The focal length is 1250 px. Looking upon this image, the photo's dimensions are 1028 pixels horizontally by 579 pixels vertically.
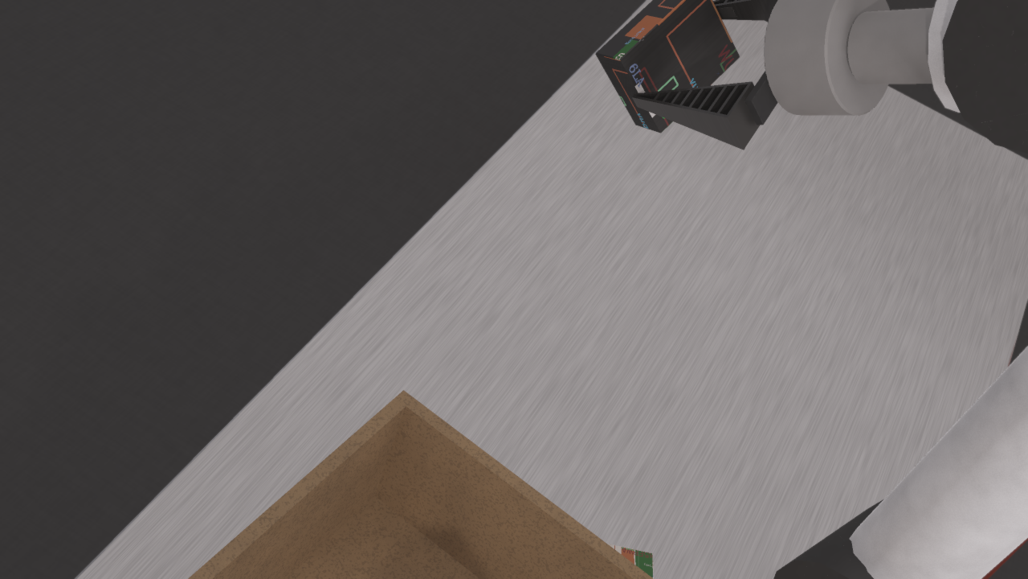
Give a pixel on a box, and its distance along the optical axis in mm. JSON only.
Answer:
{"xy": [666, 53], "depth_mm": 874}

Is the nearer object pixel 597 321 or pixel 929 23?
pixel 929 23

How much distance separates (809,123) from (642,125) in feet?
2.390

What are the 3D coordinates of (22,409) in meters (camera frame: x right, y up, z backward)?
(-0.756, -0.184, -1.918)

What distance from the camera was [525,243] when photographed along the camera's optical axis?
1.268 metres

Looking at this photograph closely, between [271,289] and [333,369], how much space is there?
1182 millimetres

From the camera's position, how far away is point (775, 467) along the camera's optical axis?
1151 mm

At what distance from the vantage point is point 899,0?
3.724 meters

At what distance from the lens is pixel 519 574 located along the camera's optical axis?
3.095 feet

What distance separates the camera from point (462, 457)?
913 mm

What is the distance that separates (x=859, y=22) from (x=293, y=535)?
20.06 inches

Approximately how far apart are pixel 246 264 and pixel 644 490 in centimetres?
132.8

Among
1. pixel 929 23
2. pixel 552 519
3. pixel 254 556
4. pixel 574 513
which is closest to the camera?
pixel 929 23

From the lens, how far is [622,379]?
1.173 metres

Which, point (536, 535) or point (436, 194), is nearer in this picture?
point (536, 535)

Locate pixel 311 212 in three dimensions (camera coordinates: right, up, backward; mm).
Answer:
(-389, 147, -2395)

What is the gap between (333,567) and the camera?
3.103 feet

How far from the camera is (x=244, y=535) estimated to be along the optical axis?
80.9cm
